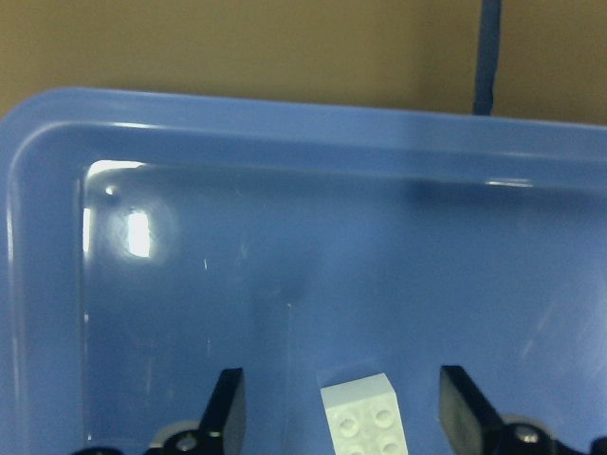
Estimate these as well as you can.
[request] Which way to the white block from the tool tip, left or right?
[reply] I'd say right.
[request] Please tell me if, in the camera image, the end effector must shift up or down to be aimed at the white block.
[reply] The gripper should go down.
[request] Quick check: fingertips to the white block, along the approach axis, how far in centimetres?
[reply] Something like 2.7 centimeters.
